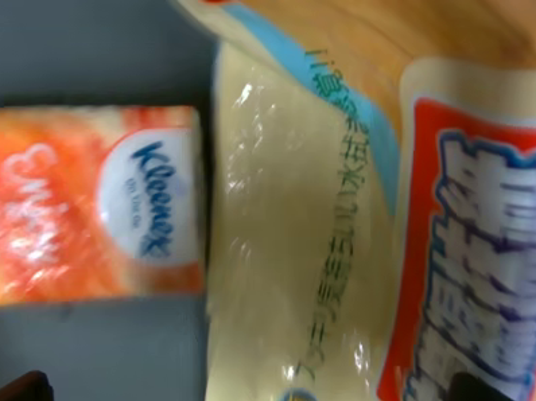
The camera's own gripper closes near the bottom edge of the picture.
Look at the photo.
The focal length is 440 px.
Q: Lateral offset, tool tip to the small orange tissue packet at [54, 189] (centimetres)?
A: 5 cm left
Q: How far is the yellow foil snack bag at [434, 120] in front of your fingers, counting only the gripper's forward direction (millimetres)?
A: 13 mm
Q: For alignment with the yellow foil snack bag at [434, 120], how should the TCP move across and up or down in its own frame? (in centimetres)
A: 4 cm right, 6 cm up
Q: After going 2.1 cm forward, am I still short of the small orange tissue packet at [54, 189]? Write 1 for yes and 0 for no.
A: 1
